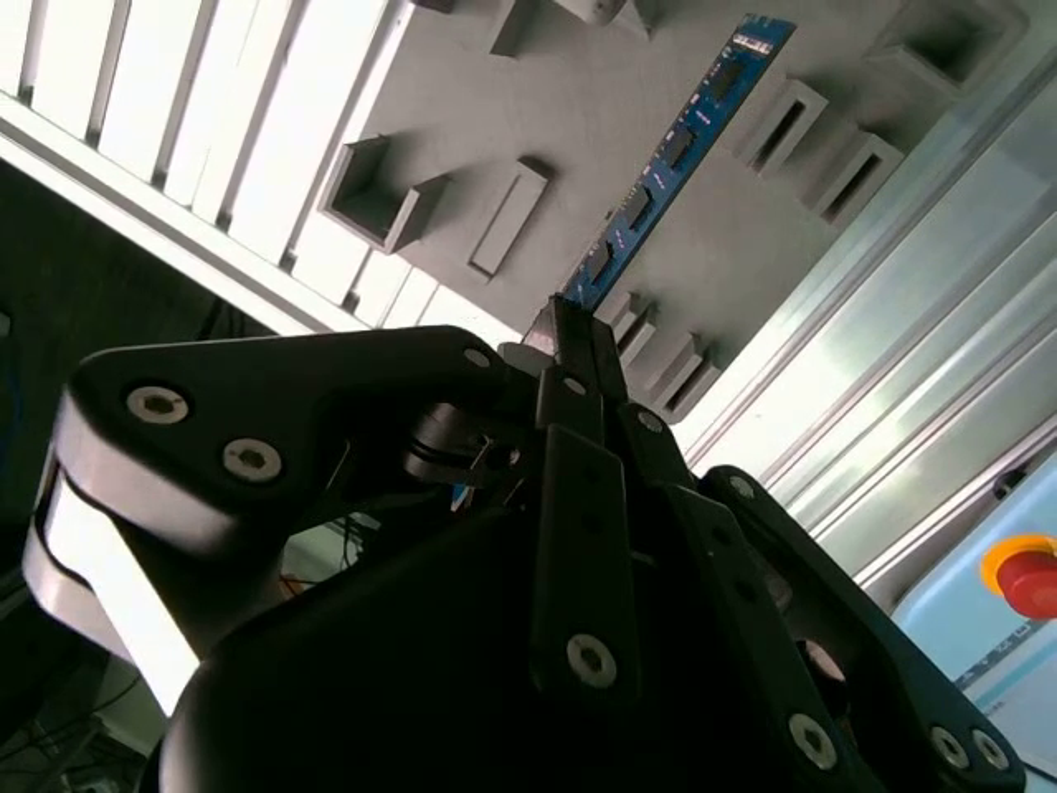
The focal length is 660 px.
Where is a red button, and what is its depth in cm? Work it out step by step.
Position in the image: (1029, 570)
Endpoints: (1027, 552), (1027, 617)
Size in pixels = 617 - 552 = 65 px
True size ≈ 2.8 cm
Distance from the camera = focal length * true size / size in pixels = 660 * 2.8 / 65 = 28.4 cm
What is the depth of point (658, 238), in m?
0.299
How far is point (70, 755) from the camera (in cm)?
194.0
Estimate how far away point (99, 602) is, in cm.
8.2
